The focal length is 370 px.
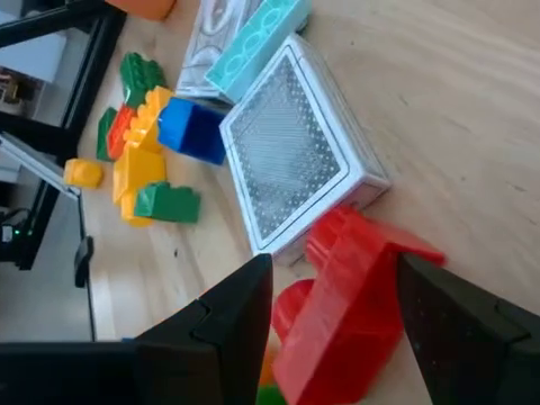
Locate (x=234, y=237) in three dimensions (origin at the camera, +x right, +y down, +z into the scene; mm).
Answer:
(-20, 20, 212)

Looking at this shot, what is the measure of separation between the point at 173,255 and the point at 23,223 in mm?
547

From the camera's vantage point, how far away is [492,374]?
2.29 inches

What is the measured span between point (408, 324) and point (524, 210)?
1.90 inches

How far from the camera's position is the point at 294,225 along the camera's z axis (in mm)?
149

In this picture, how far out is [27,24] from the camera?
0.472 m

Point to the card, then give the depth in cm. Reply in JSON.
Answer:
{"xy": [290, 167], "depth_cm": 15.7}

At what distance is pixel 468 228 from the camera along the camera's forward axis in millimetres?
111

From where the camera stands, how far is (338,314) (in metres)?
0.108

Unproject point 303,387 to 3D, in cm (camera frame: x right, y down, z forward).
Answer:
(1.1, 5.8, 11.3)

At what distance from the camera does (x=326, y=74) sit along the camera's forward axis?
6.56 inches

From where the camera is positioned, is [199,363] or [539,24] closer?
[199,363]

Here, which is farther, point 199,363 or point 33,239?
point 33,239

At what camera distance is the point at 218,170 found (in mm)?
239

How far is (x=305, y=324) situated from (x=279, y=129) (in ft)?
0.291

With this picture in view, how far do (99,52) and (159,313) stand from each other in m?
0.406

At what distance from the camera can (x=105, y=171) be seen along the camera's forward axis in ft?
1.445

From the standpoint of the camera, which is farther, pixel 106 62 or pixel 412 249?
pixel 106 62
